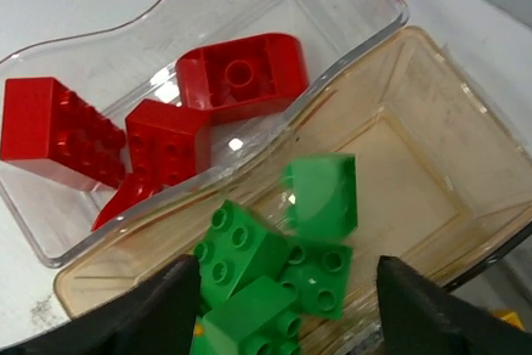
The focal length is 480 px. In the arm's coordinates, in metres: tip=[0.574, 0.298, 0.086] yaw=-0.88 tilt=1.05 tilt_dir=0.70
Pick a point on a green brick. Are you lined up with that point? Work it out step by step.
Green brick: pixel (321, 213)
Where the gripper would land, going straight down: (291, 272)
Error right in the picture: about 0.013 m
Error up in the picture: about 0.023 m
Picture right, in the arm's axes = (cos(yaw), sin(yaw)) = (cos(-0.88), sin(-0.88)) = (0.637, -0.771)
Picture up, in the arm's axes = (-sin(yaw), cos(yaw)) = (0.771, 0.637)
Move = error right * picture right + error up * picture up = 0.013 * (0.637, -0.771) + 0.023 * (0.771, 0.637) = (0.026, 0.005) m
New position = tip + move = (0.574, 0.298) + (0.026, 0.005) = (0.600, 0.303) m
Distance to move = sqrt(0.026^2 + 0.005^2) = 0.026 m
Lined up (within 0.02 m)? 0.026 >= 0.02, so no
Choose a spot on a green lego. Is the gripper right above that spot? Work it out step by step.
Green lego: pixel (250, 331)
Where the gripper would land, going straight down: (291, 272)
Error right in the picture: about -0.014 m
Error up in the picture: about -0.022 m
Picture right, in the arm's axes = (cos(yaw), sin(yaw)) = (cos(-0.88), sin(-0.88)) = (0.637, -0.771)
Picture up, in the arm's axes = (-sin(yaw), cos(yaw)) = (0.771, 0.637)
Move = error right * picture right + error up * picture up = -0.014 * (0.637, -0.771) + (-0.022) * (0.771, 0.637) = (-0.026, -0.003) m
New position = tip + move = (0.574, 0.298) + (-0.026, -0.003) = (0.548, 0.295) m
Distance to move = sqrt((-0.026)^2 + (-0.003)^2) = 0.026 m
Lined up (within 0.02 m)? 0.026 >= 0.02, so no
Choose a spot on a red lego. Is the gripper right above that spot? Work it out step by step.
Red lego: pixel (237, 79)
Where the gripper would land, going straight down: (291, 272)
Error right in the picture: about -0.024 m
Error up in the picture: about 0.087 m
Picture right, in the arm's axes = (cos(yaw), sin(yaw)) = (cos(-0.88), sin(-0.88)) = (0.637, -0.771)
Picture up, in the arm's axes = (-sin(yaw), cos(yaw)) = (0.771, 0.637)
Move = error right * picture right + error up * picture up = -0.024 * (0.637, -0.771) + 0.087 * (0.771, 0.637) = (0.052, 0.074) m
New position = tip + move = (0.574, 0.298) + (0.052, 0.074) = (0.626, 0.372) m
Distance to move = sqrt(0.052^2 + 0.074^2) = 0.090 m
Lined up (within 0.02 m)? 0.090 >= 0.02, so no
